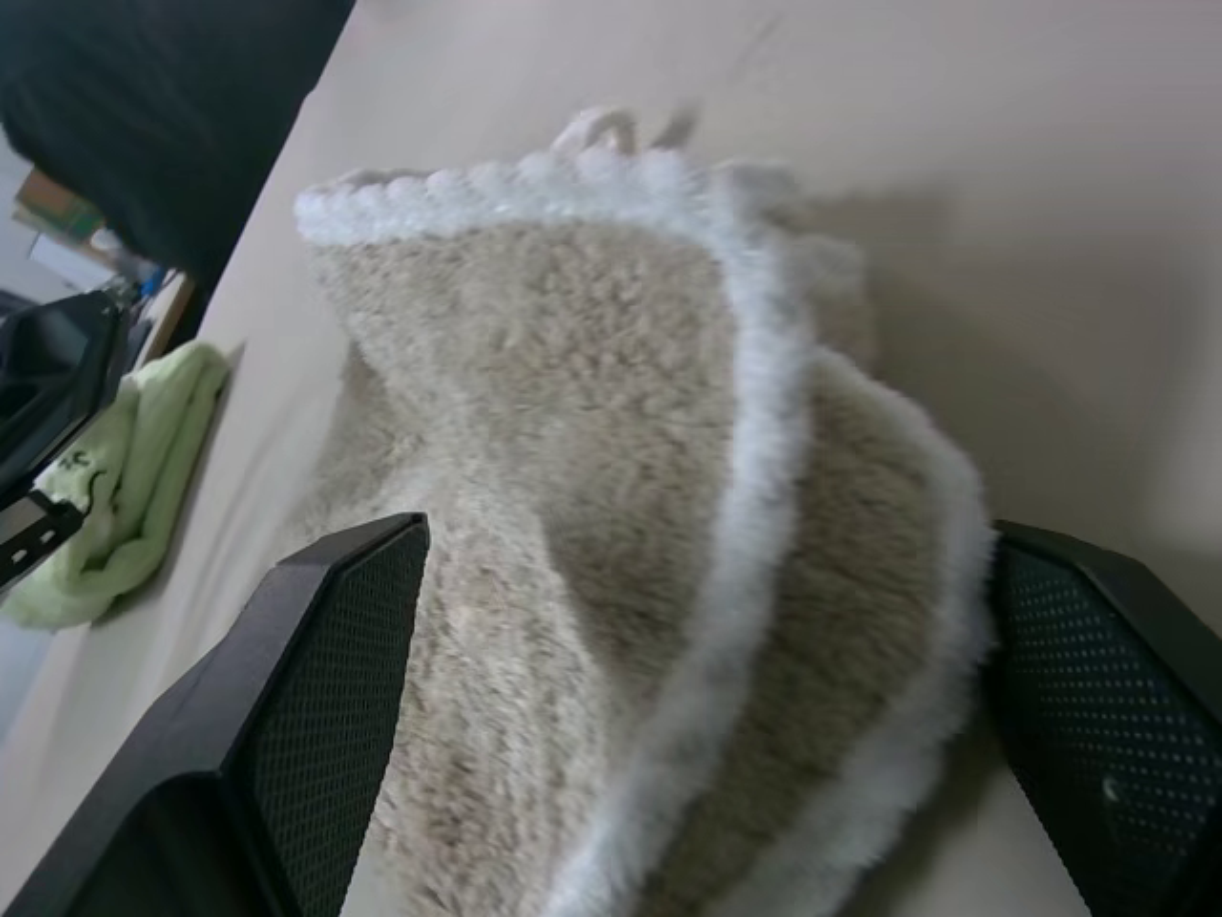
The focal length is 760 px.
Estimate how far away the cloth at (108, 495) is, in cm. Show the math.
Physical size ≈ 14.4 cm
Edge pixels: (63, 627), (155, 361)
Size in the image = √((155 - 63)² + (627 - 361)²) = 281 px
Depth = focal length × physical size / size in the image = 760 × 14.4 / 281 = 38.9 cm
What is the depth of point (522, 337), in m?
0.116
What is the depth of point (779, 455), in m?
0.083
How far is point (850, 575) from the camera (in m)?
0.083
